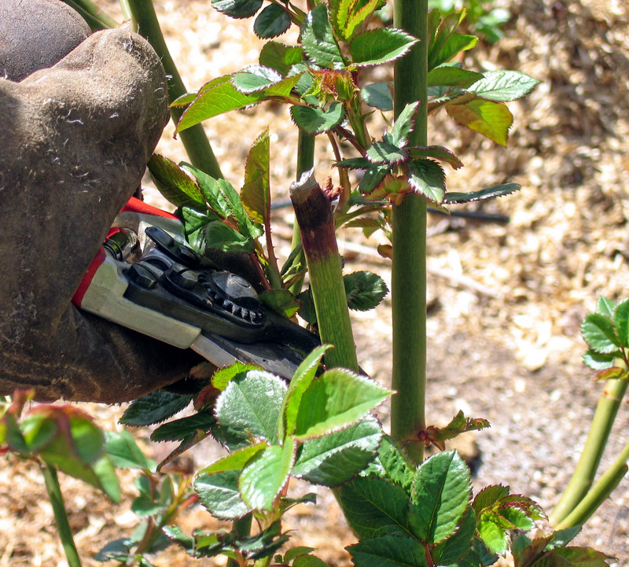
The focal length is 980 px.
<question>What depth would a depth sensor at the camera report for the pruning shears?
A. 73.3cm
B. 15.9cm
C. 26.4cm
D. 44.0cm</question>
<answer>D</answer>
<question>What depth would a depth sensor at the camera report for the green leaf at pixel (336, 403)?
A. 103.1cm
B. 56.6cm
C. 31.1cm</question>
<answer>C</answer>
<question>What depth would a depth sensor at the camera report for the shear blade?
A. 43.9cm
B. 17.4cm
C. 27.6cm</question>
<answer>A</answer>
<question>What depth would a depth sensor at the camera report for the leaf cluster at pixel (259, 445)?
A. 21.4cm
B. 31.9cm</question>
<answer>B</answer>
<question>open gripper how much for the leaf cluster at pixel (259, 445)?
A. 4.5cm
B. 16.4cm
C. 6.9cm
D. 10.7cm</question>
<answer>C</answer>
